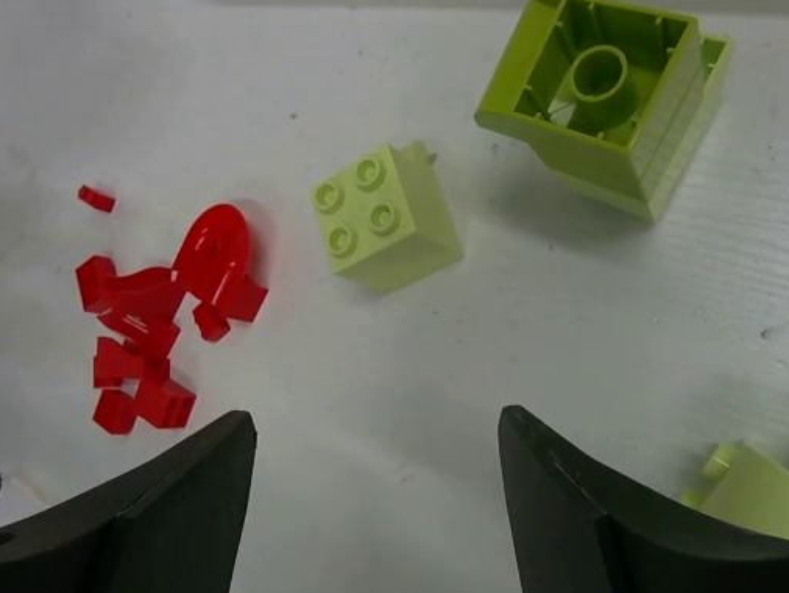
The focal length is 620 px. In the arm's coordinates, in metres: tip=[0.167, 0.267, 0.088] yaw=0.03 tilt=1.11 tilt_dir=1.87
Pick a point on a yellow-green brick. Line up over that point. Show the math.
Yellow-green brick: pixel (389, 234)
Spot straight below the gripper: (479, 426)
Error right in the picture ~ -0.010 m
Error up in the picture ~ 0.056 m
Picture right, in the arm's axes = (cos(yaw), sin(yaw)) = (cos(0.03), sin(0.03)) = (1.000, 0.030)
Picture up, in the arm's axes = (-sin(yaw), cos(yaw)) = (-0.030, 1.000)
Move = error right * picture right + error up * picture up = -0.010 * (1.000, 0.030) + 0.056 * (-0.030, 1.000) = (-0.012, 0.056) m
Goal = tip + move = (0.167, 0.267) + (-0.012, 0.056) = (0.155, 0.323) m
Length of the move = sqrt((-0.012)**2 + 0.056**2) = 0.057 m
Lined up already (within 0.02 m)? 0.057 >= 0.02, so no
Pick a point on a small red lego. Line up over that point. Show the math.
Small red lego: pixel (94, 197)
Spot straight below the gripper: (479, 426)
Error right in the picture ~ -0.189 m
Error up in the picture ~ 0.116 m
Picture right, in the arm's axes = (cos(yaw), sin(yaw)) = (cos(0.03), sin(0.03)) = (1.000, 0.030)
Picture up, in the arm's axes = (-sin(yaw), cos(yaw)) = (-0.030, 1.000)
Move = error right * picture right + error up * picture up = -0.189 * (1.000, 0.030) + 0.116 * (-0.030, 1.000) = (-0.192, 0.110) m
Goal = tip + move = (0.167, 0.267) + (-0.192, 0.110) = (-0.025, 0.377) m
Length of the move = sqrt((-0.192)**2 + 0.110**2) = 0.221 m
Lined up already (within 0.02 m)? 0.221 >= 0.02, so no
